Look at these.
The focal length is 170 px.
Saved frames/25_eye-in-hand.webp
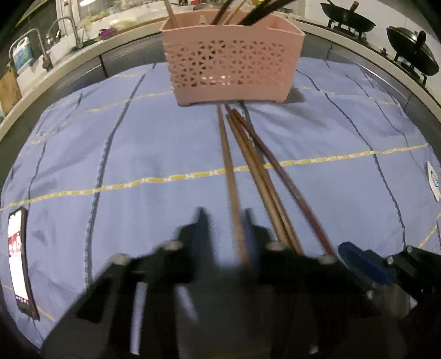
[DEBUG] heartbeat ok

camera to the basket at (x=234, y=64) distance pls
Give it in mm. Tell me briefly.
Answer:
It's 161 millimeters away.
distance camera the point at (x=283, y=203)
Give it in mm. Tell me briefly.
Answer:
Around 134 millimeters.
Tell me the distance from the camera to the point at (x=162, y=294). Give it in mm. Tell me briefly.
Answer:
The point at (x=162, y=294) sits about 50 millimeters away.
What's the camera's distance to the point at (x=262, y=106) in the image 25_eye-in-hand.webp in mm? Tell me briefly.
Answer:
It's about 203 millimeters away.
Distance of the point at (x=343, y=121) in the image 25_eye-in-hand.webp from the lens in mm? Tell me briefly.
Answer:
Looks like 194 millimeters.
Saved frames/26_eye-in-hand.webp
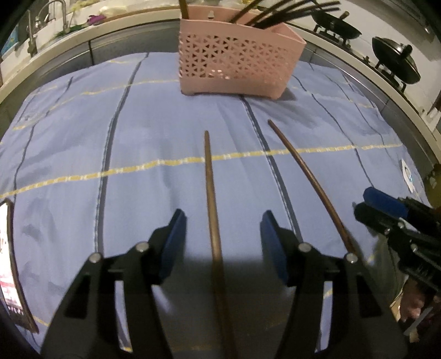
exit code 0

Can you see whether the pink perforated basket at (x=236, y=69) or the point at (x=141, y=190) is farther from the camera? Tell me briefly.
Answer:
The pink perforated basket at (x=236, y=69) is further away.
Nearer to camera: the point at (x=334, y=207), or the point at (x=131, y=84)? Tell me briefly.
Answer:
It looks like the point at (x=334, y=207) is nearer.
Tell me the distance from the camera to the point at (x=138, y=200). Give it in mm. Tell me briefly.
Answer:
Depth: 122 millimeters.
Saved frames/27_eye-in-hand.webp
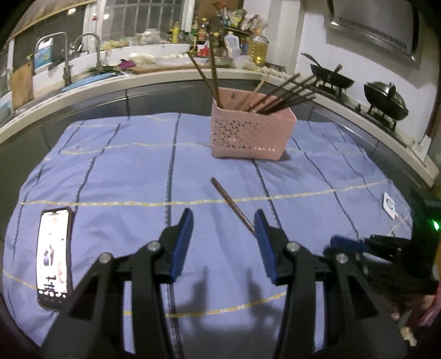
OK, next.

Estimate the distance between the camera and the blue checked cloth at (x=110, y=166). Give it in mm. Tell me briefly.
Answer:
268 millimeters from the camera.
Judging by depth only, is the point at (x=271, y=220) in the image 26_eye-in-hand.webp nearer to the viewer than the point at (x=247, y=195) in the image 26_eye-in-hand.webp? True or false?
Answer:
True.
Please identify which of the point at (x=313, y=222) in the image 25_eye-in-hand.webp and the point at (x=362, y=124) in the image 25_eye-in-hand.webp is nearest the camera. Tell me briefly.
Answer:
The point at (x=313, y=222) in the image 25_eye-in-hand.webp is closer.
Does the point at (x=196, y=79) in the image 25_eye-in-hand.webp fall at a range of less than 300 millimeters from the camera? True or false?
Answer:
True.
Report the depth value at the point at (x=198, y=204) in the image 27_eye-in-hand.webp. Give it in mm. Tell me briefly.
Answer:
I'd estimate 248 millimeters.
